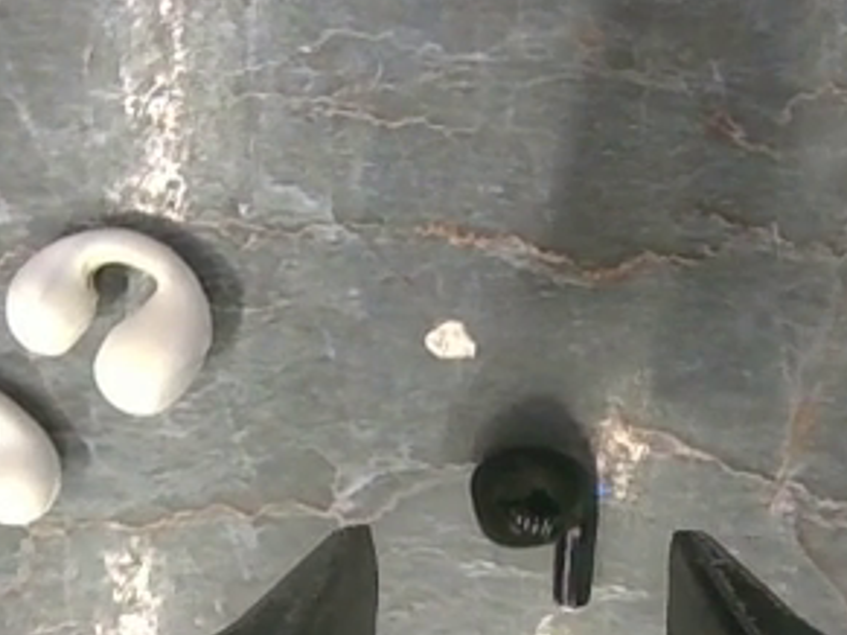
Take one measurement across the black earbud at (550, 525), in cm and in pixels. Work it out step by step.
Physical size ≈ 1.9 cm
Edges: (478, 525), (598, 525)
Apparent size = 598 − 478 = 120 px
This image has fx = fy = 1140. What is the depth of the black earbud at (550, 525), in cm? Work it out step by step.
Distance = focal length × physical size / apparent size = 1140 × 1.9 / 120 = 18.1 cm
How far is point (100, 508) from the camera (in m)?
0.18
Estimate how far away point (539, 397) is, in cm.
16.9
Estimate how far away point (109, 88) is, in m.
0.15
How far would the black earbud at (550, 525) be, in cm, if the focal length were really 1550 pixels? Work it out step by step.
Distance = focal length × physical size / apparent size = 1550 × 1.9 / 120 = 24.5 cm
